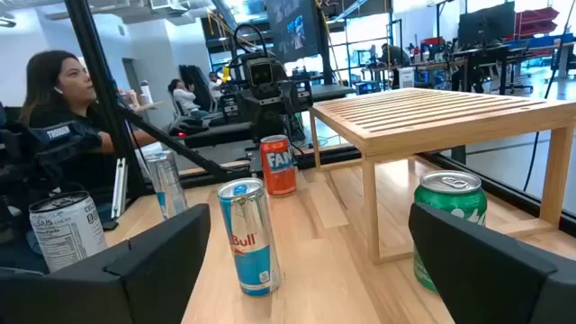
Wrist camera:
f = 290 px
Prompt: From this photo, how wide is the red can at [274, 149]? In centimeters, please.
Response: 6.1 centimeters

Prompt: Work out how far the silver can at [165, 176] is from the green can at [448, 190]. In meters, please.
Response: 0.477 meters

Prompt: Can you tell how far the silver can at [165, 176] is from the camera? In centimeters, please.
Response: 55.6 centimeters

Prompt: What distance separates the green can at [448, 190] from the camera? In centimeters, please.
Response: 27.0 centimeters

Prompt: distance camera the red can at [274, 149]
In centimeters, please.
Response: 57.9 centimeters

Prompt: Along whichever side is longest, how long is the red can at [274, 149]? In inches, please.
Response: 4.8 inches

